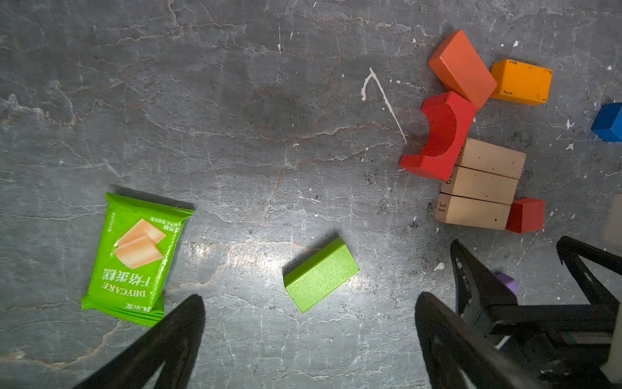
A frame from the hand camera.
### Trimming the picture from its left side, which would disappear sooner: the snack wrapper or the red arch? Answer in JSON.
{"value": "the snack wrapper"}

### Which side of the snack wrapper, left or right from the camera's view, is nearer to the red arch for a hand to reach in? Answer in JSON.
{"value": "right"}

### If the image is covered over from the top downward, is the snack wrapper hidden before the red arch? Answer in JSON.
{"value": "no"}

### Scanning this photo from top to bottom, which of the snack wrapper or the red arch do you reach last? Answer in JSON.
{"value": "the snack wrapper"}

